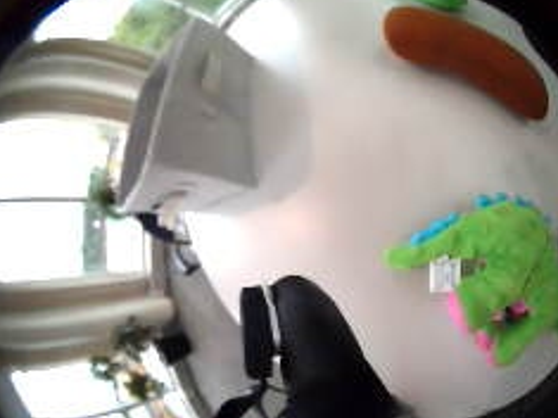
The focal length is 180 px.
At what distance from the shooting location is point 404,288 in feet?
0.492

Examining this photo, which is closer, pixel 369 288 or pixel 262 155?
pixel 369 288

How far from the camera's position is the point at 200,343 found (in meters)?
1.466

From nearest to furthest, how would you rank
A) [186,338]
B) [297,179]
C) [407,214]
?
[407,214] < [297,179] < [186,338]

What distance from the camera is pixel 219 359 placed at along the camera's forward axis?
4.246 feet

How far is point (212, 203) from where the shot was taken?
0.956 ft

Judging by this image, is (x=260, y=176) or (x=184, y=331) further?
(x=184, y=331)

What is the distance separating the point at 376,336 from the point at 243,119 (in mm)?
328

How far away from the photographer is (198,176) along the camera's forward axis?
0.603 feet

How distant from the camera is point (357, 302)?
0.570ft

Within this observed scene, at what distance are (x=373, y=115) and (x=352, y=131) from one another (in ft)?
0.101

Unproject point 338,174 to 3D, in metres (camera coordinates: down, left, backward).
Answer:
(-0.038, -0.066, -0.199)

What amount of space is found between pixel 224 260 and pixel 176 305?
6.885ft

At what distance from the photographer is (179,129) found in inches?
6.48

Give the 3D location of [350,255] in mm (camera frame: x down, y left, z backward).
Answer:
(48, -75, -185)

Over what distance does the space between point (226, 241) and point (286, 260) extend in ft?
0.381

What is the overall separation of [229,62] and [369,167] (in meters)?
0.269

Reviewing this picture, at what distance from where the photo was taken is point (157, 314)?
156.6 cm

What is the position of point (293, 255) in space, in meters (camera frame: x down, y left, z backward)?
(0.057, -0.018, -0.223)

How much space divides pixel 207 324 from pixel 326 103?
1834mm

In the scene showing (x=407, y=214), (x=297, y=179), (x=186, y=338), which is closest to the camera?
(x=407, y=214)

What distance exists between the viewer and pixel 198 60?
0.191 m
